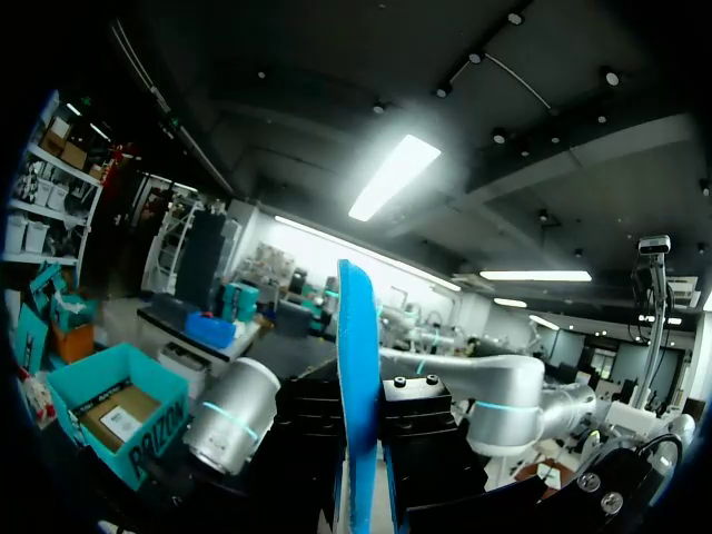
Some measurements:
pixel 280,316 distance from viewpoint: 2.1 m
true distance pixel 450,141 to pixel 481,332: 4.6 m
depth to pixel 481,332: 5.2 m
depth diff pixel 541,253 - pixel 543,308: -2.0 m
